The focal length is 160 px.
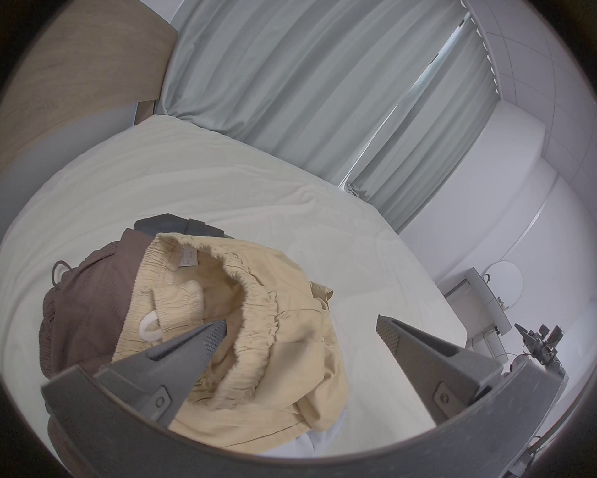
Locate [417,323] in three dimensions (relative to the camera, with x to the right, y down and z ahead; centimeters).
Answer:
(42.2, 30.1, 45.7)

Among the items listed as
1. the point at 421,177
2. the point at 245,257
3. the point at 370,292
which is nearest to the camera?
the point at 245,257

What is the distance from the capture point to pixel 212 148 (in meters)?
0.588

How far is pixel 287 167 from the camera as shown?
95.7 centimetres

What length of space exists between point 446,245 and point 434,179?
2.843 feet

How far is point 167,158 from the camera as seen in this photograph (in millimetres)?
375

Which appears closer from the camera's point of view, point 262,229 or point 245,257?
point 245,257

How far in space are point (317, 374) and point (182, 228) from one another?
0.805 ft

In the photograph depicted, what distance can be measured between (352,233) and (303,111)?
2.707ft

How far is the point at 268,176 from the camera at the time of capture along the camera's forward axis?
2.191ft

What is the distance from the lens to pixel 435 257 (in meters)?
1.780

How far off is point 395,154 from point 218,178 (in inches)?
56.89

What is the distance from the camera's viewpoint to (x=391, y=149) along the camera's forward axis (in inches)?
45.43

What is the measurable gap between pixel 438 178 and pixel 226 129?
2.253 metres

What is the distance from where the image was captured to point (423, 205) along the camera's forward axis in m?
1.822

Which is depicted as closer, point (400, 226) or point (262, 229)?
point (262, 229)

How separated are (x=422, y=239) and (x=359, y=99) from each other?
1.899m

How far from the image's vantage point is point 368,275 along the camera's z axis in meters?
0.513

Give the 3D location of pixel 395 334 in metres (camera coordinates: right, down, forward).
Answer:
(0.053, 0.053, 0.074)

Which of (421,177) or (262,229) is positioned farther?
(421,177)

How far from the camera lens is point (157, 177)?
1.001 ft

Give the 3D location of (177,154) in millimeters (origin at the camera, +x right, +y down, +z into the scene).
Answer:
(-396, -276, 417)

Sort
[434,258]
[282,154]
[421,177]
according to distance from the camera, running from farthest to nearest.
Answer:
[434,258], [421,177], [282,154]
